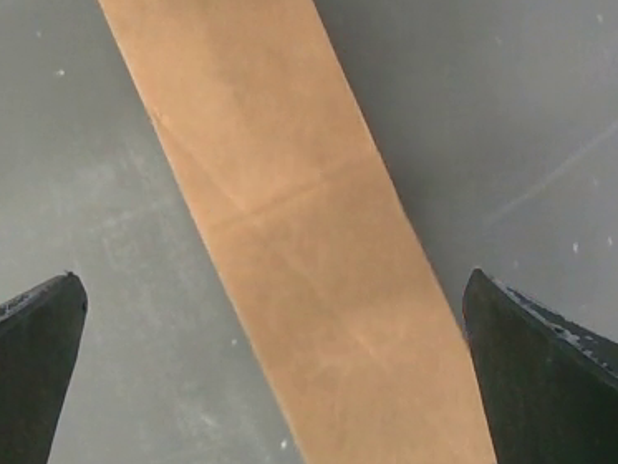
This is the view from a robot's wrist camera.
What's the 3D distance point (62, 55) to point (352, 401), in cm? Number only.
21.0
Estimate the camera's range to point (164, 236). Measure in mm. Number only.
311
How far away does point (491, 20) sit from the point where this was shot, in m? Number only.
0.306
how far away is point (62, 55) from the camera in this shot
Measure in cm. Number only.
30.6
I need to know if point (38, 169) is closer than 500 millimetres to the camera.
yes
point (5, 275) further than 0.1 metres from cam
yes
